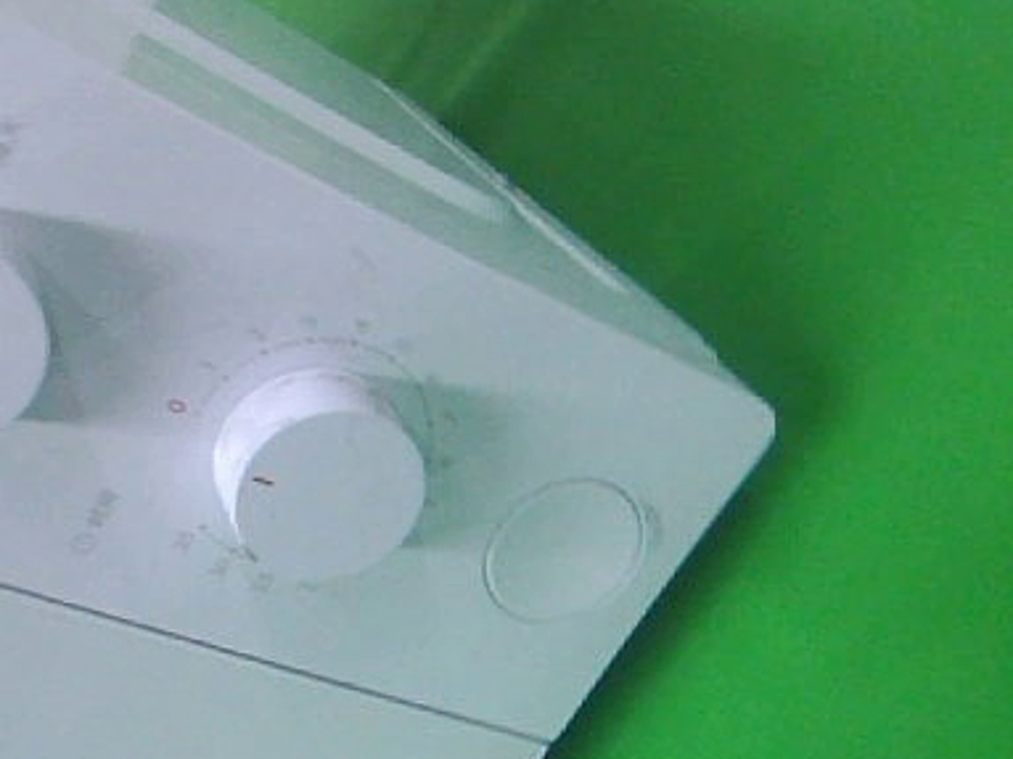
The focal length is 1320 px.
The distance between the lens and the round button is 0.268 m.
To grasp the round button, the gripper must open about 0.034 m.
